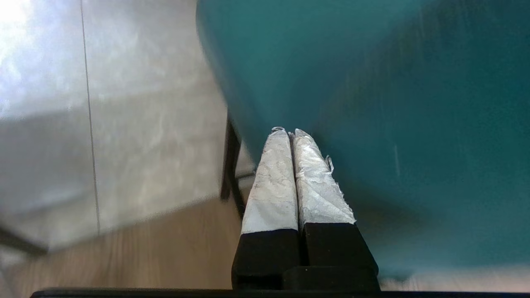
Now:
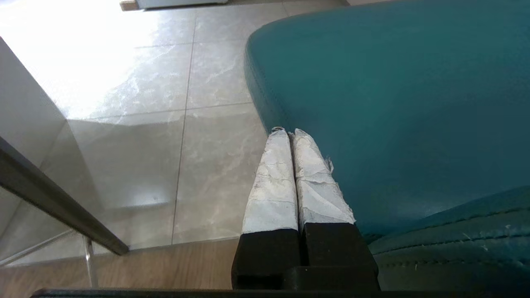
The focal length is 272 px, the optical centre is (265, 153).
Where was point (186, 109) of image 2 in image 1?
[88, 92]
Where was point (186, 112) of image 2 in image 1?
[89, 96]
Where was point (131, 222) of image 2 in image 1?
[45, 220]
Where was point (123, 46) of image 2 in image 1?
out of view
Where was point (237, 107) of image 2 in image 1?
[148, 85]
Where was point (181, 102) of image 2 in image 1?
[80, 85]
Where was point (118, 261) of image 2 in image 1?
[38, 261]
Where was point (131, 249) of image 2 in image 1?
[50, 246]
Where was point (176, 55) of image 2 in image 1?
[63, 32]
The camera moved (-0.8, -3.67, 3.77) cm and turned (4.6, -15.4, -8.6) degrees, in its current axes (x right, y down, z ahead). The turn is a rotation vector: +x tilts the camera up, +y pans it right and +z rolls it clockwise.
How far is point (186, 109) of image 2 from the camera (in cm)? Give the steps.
Match in image 1: (88, 92)
Lens distortion: small
Corrected for the turn = (88, 92) rotated by (-4.6, 15.4, 8.6) degrees = (188, 103)
Parallax in y = 103 − 109 = -6 px, too small to triangulate
Estimated depth ≈ 114.2 cm
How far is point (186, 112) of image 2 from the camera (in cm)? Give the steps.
Match in image 1: (89, 96)
Lens distortion: small
Corrected for the turn = (89, 96) rotated by (-4.6, 15.4, 8.6) degrees = (188, 107)
Parallax in y = 107 − 112 = -5 px, too small to triangulate
Estimated depth ≈ 113.0 cm
